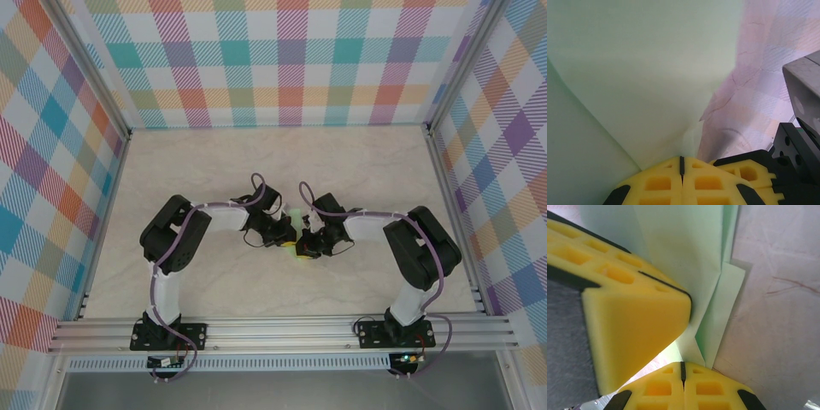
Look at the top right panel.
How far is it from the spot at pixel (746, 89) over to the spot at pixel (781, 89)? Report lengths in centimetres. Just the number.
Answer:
13.4
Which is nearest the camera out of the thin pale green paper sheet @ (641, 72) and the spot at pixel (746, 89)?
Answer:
thin pale green paper sheet @ (641, 72)
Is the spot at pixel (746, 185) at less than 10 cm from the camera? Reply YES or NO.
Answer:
YES.
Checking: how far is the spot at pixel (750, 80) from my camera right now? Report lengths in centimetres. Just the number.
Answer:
13.1
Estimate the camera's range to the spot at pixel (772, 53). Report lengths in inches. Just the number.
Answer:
5.7
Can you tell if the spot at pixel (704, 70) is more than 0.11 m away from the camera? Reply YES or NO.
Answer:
NO.
